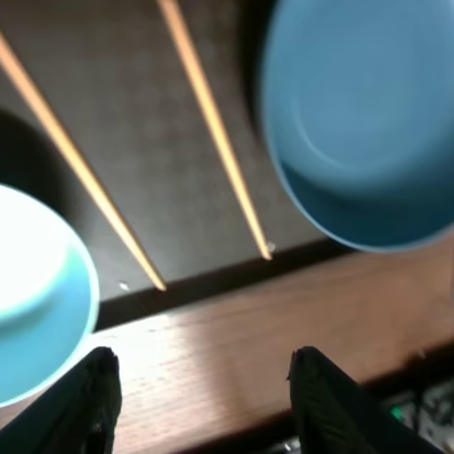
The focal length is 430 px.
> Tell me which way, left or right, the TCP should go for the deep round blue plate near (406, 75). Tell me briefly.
Right, as far as I can tell.
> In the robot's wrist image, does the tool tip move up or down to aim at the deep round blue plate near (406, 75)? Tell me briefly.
In the picture, up.
